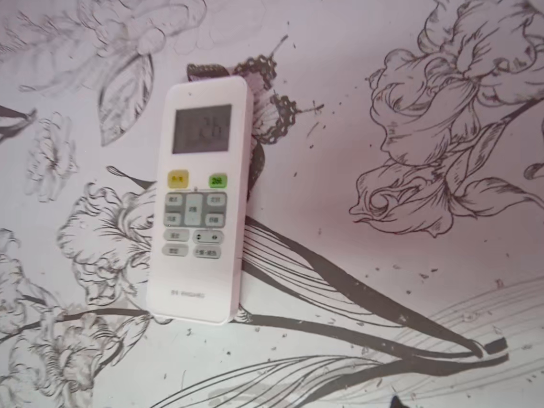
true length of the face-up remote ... 13.2cm
